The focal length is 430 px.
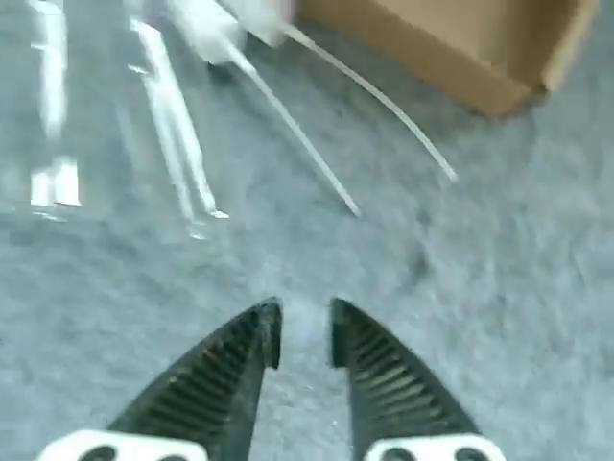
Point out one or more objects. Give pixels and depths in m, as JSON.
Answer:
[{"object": "loose spray tops", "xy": [216, 19], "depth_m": 0.190}]

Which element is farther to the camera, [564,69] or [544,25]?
[544,25]

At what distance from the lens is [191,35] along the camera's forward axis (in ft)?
0.63

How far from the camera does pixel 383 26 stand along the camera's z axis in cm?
18.4

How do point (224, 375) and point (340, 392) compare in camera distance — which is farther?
point (340, 392)

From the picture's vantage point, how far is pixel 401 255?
210 millimetres

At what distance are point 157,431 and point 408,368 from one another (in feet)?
0.17

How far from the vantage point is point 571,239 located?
0.700 ft

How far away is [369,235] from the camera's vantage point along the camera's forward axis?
8.26 inches

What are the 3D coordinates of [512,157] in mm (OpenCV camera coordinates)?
(96, -36, 214)

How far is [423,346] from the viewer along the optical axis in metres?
0.21

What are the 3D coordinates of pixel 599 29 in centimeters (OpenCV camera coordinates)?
(14.4, -10.3, 22.1)

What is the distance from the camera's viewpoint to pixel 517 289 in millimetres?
210

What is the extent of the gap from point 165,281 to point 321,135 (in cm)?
10.2

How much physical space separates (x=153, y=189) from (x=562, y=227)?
199mm

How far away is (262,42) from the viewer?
21.1 cm

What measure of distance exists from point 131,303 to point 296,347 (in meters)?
0.08

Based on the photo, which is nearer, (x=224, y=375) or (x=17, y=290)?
(x=224, y=375)
